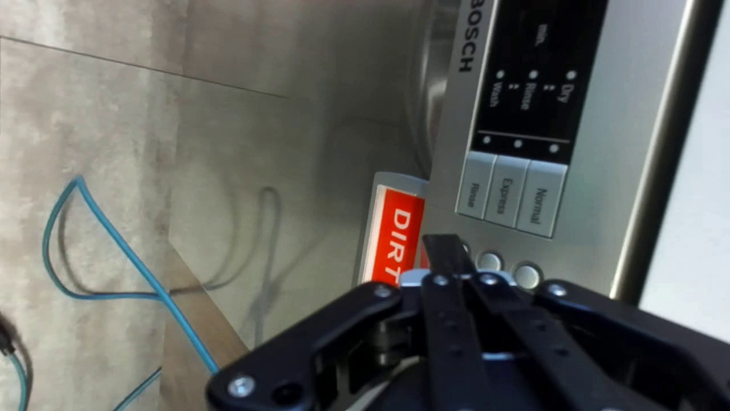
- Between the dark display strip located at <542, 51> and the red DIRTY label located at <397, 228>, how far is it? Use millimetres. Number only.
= 125
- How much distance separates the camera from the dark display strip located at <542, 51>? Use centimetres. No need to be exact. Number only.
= 18
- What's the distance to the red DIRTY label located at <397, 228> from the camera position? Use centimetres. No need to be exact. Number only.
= 26
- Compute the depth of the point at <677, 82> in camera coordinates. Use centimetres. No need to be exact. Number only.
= 15
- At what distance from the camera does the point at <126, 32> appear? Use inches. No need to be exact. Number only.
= 29
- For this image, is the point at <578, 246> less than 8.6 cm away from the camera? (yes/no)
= No.
